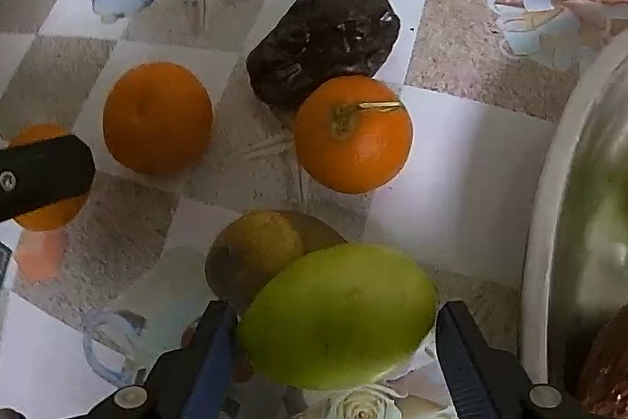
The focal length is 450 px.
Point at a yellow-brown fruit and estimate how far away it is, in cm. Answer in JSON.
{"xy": [262, 249], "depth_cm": 12.9}
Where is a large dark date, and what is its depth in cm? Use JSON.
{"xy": [325, 50], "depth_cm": 14.1}
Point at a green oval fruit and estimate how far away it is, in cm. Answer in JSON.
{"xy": [335, 326], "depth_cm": 10.6}
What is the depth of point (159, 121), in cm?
13.4
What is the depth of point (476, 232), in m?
0.14
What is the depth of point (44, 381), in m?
0.14
